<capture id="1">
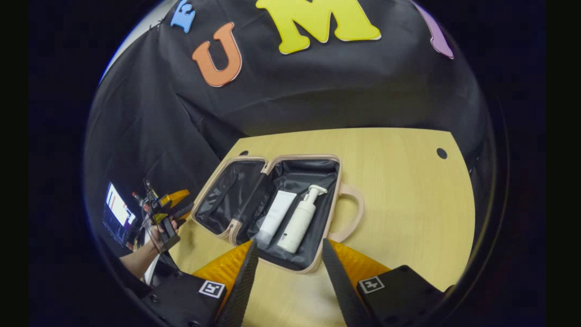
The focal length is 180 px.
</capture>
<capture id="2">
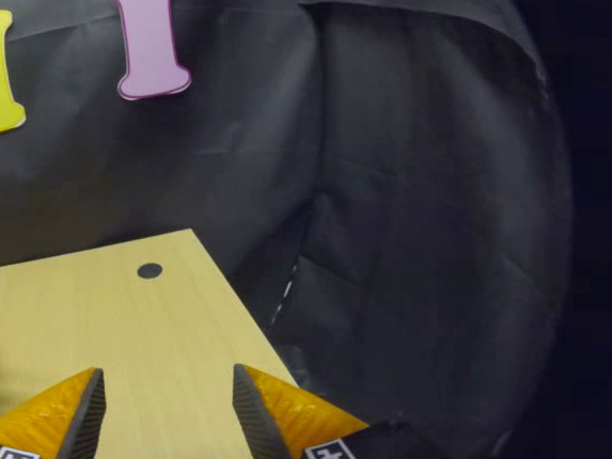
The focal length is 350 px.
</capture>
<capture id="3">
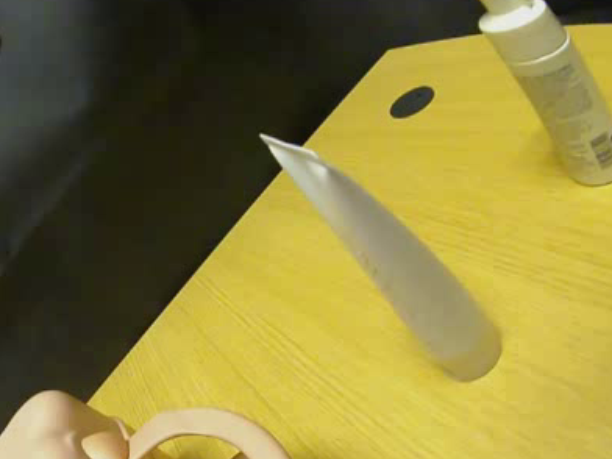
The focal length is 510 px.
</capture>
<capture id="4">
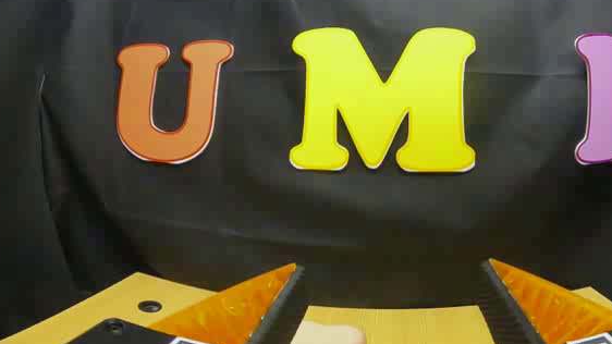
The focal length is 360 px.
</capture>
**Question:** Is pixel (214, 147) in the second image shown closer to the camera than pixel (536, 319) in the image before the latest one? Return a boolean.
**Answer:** False

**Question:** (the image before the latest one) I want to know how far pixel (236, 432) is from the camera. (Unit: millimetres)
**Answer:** 169

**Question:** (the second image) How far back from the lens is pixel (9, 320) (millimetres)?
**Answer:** 484

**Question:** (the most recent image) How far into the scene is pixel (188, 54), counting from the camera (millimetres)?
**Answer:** 655

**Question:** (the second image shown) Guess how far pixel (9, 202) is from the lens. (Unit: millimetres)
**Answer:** 571

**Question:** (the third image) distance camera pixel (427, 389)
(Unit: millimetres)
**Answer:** 257

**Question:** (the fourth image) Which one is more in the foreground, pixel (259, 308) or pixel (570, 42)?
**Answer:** pixel (259, 308)

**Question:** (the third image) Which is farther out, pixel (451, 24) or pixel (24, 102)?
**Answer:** pixel (451, 24)

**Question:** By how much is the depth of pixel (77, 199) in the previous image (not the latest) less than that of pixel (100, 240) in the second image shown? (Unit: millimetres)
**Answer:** 322

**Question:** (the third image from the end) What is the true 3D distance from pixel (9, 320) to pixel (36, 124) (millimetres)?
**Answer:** 481

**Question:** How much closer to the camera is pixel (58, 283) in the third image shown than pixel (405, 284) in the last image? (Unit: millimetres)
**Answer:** 172

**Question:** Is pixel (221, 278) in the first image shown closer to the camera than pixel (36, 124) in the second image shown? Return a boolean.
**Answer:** True

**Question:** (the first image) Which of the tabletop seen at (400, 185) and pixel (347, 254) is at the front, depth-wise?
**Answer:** pixel (347, 254)

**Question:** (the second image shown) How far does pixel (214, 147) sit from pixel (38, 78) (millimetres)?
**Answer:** 457

